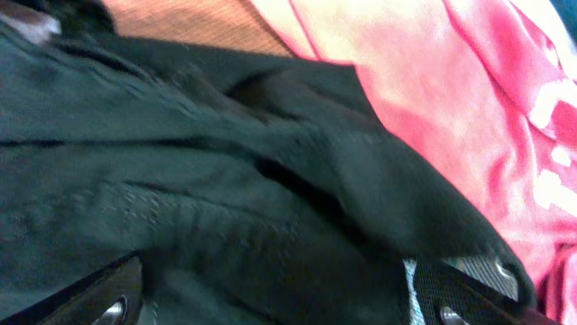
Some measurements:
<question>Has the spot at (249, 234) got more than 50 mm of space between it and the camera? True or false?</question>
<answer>true</answer>
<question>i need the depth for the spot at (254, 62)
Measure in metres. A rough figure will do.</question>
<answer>0.13</answer>
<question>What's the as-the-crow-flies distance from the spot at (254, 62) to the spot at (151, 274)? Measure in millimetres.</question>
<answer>92</answer>
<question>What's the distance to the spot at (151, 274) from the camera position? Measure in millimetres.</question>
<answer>103</answer>
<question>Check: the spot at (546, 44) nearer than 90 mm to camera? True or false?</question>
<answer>false</answer>
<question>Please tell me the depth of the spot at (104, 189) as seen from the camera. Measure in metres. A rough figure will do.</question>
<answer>0.11</answer>
